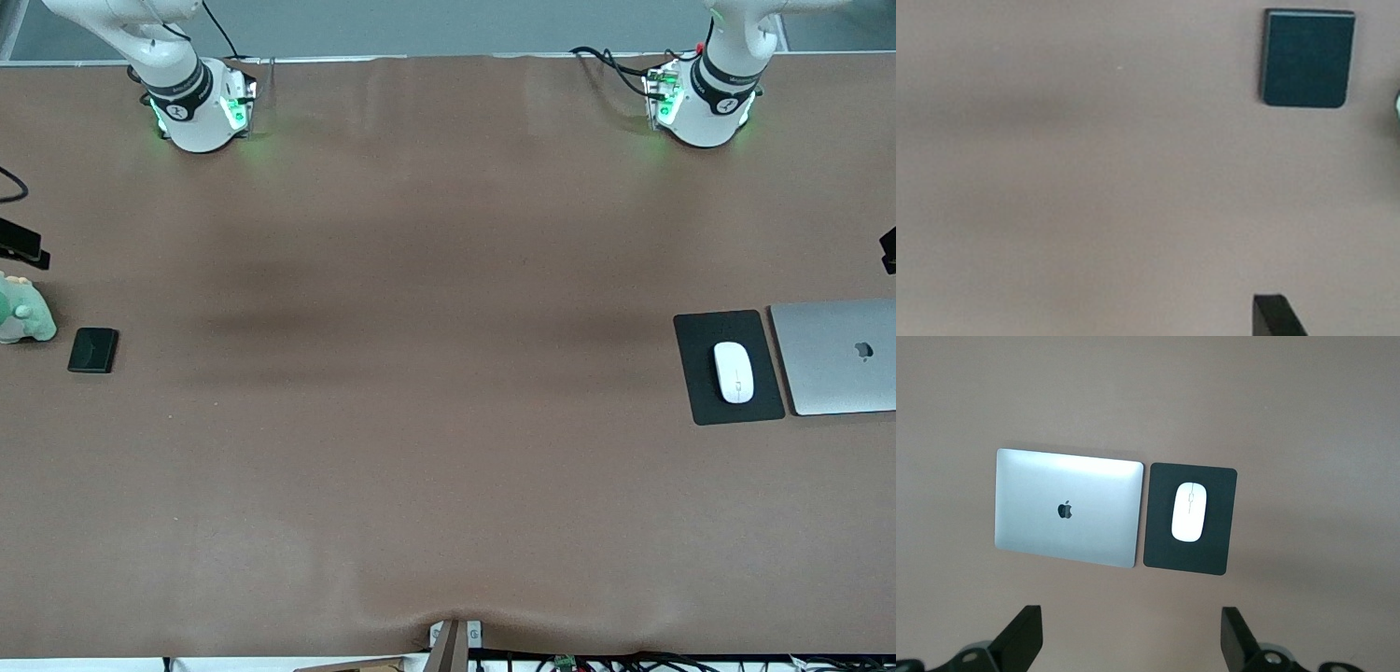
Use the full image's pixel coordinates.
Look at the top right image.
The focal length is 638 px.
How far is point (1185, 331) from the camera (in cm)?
62.8
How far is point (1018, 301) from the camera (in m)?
0.631
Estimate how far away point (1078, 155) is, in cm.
58.3
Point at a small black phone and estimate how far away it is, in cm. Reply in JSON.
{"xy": [1306, 58], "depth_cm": 54.0}
